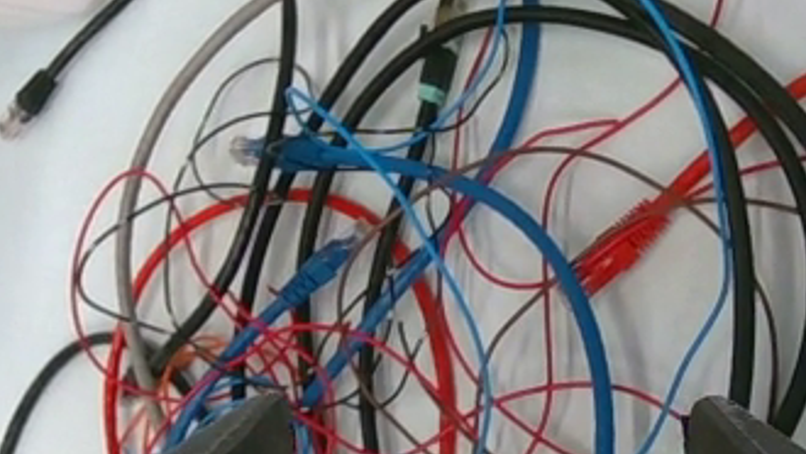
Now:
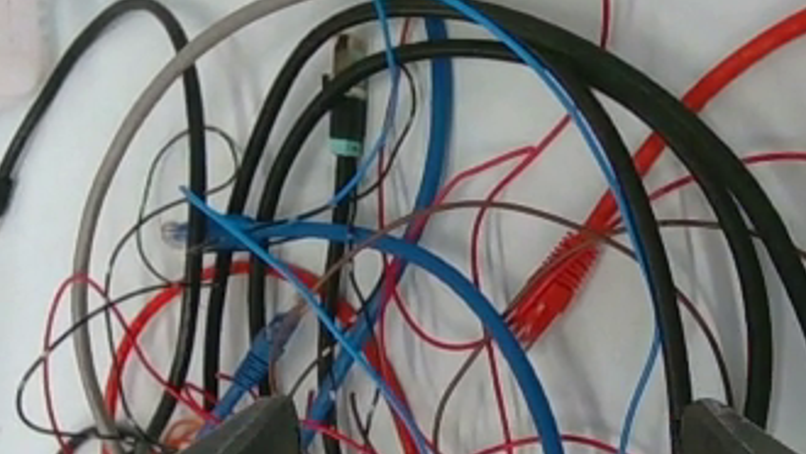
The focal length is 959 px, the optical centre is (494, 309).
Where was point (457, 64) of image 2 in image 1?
[551, 34]
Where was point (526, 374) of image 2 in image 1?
[585, 319]
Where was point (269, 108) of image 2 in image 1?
[362, 48]
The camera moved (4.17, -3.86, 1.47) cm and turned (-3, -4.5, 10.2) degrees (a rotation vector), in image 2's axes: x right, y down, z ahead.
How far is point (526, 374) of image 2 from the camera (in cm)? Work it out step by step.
Match in image 1: (585, 319)
Lens distortion: small
With the camera's turn undone = (585, 319) rotated by (3, 4.5, -10.2) degrees = (657, 246)
Disparity in x = 657 − 526 = 131 px
Pixels from centre = 657 − 494 = 163 px
Depth = (focal length × move right − pixels from centre × move ahead) ÷ disparity = (959 × 4.17 − 163 × 1.47) ÷ 131 = (3999.03 − 239.61) ÷ 131 = 3759.42 ÷ 131 = 28.7 cm
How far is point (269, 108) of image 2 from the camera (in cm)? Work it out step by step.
Match in image 1: (362, 48)
Lens distortion: small
With the camera's turn undone = (362, 48) rotated by (3, 4.5, -10.2) degrees = (388, 17)
Disparity in x = 388 − 269 = 119 px
Pixels from centre = 388 − 494 = -106 px
Depth = (focal length × move right − pixels from centre × move ahead) ÷ disparity = (959 × 4.17 − (-106) × 1.47) ÷ 119 = (3999.03 − (-155.82)) ÷ 119 = 4154.85 ÷ 119 = 34.9 cm
